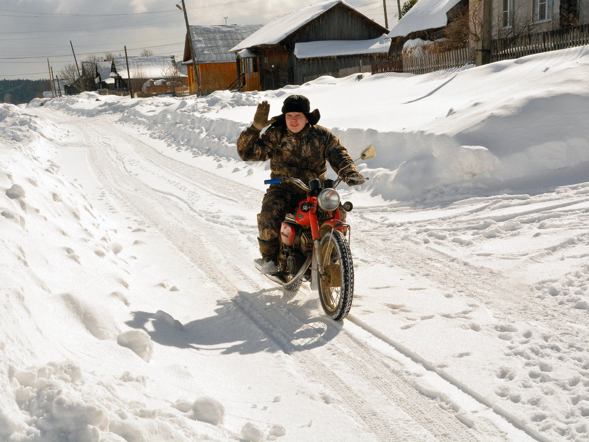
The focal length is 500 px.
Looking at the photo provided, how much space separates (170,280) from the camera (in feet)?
17.5

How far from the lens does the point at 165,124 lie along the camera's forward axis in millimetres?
20692

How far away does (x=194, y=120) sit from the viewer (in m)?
18.3

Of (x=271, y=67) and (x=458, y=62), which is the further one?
(x=271, y=67)

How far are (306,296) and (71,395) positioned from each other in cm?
282

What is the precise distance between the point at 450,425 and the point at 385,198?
532 centimetres

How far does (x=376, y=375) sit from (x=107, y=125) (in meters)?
26.6

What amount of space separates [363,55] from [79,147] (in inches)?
1007

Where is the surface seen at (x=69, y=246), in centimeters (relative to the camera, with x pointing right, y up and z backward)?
(-226, -25, -501)

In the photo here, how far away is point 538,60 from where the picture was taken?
39.2 ft

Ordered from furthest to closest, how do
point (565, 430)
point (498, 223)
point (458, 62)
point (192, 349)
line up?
point (458, 62) → point (498, 223) → point (192, 349) → point (565, 430)

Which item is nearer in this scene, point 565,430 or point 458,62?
point 565,430

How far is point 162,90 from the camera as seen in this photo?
6224cm

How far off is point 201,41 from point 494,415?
49374 millimetres

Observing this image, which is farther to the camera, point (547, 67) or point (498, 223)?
point (547, 67)

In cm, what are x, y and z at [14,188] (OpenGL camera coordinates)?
(-300, 34, -533)

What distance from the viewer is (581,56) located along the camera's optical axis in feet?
31.6

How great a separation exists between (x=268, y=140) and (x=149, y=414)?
294 centimetres

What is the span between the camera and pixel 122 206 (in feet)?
28.6

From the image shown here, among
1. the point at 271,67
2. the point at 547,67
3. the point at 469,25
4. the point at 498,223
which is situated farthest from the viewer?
the point at 271,67

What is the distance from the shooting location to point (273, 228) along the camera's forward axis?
4.86 m

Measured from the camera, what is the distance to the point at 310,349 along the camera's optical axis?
3.75m

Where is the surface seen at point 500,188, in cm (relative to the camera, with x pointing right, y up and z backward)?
(286, 44, -705)
